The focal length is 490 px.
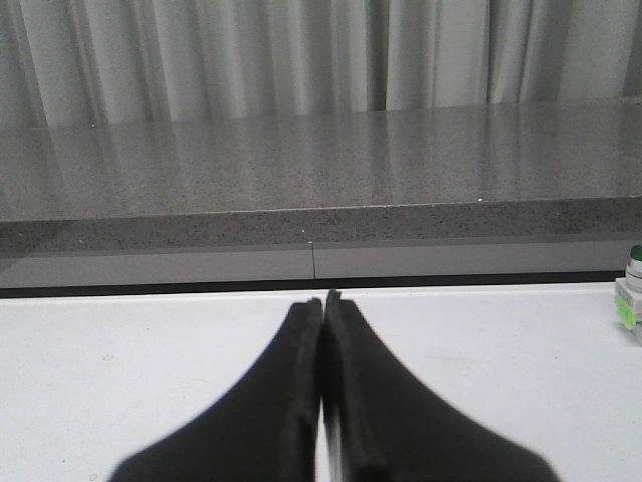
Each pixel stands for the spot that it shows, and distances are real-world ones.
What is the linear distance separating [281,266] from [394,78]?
63.5cm

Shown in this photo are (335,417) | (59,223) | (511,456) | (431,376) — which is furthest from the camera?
(59,223)

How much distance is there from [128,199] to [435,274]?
14.50 inches

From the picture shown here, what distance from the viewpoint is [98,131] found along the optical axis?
1.084m

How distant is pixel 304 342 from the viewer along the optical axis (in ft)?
0.329

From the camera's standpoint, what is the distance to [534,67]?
1024 millimetres

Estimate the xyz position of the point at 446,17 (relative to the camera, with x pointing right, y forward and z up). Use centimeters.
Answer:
(25.1, 99.2, 40.3)

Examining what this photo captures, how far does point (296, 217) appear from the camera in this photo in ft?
1.691

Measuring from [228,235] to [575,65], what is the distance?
0.896 metres

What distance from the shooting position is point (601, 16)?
3.308 ft

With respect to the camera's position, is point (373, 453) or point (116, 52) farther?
point (116, 52)

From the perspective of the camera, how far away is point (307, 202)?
0.532 metres

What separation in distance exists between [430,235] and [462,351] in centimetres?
12.9

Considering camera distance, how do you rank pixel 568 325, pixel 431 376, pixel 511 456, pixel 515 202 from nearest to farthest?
pixel 511 456 → pixel 431 376 → pixel 568 325 → pixel 515 202

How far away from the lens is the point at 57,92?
3.630ft

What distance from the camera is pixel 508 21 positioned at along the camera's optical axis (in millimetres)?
982

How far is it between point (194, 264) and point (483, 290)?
317mm

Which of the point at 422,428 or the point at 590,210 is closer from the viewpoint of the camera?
the point at 422,428

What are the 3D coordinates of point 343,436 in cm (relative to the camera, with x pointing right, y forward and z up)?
(0.3, 7.7, -3.4)

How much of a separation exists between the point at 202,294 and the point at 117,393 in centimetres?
16.0

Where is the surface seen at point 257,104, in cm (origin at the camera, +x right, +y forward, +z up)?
(-14.5, 110.9, 25.6)

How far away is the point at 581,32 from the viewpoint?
1.032 m

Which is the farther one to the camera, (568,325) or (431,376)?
(568,325)
